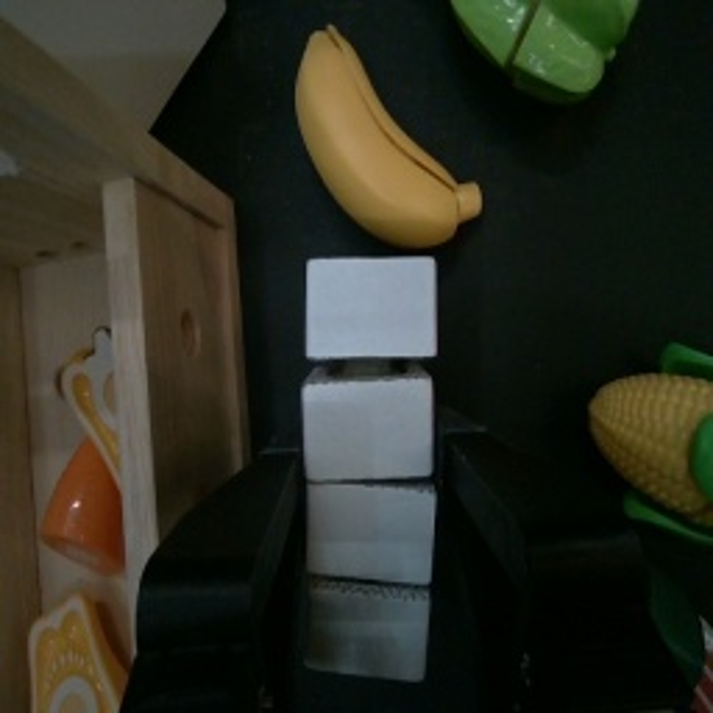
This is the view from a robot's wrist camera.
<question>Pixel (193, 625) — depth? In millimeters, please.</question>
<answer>Close to 69 mm.</answer>
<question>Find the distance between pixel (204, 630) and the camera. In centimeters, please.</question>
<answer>Somewhere near 6.9 cm.</answer>
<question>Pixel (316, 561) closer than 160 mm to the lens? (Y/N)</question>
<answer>Y.</answer>
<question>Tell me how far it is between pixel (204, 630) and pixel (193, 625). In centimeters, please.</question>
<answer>The distance is about 0.2 cm.</answer>
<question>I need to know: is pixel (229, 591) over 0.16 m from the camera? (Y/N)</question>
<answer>N.</answer>
